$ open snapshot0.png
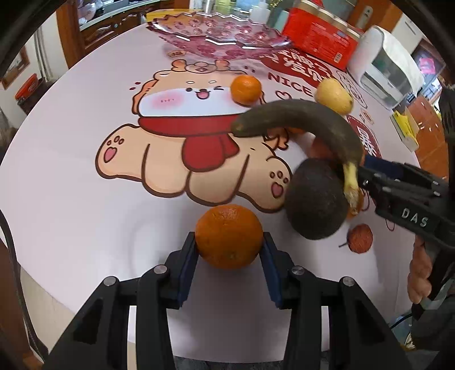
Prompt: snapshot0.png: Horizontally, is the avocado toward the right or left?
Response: right

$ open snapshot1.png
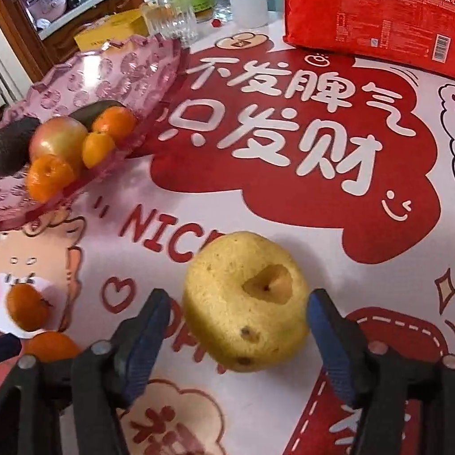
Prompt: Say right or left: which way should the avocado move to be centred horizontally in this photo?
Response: right

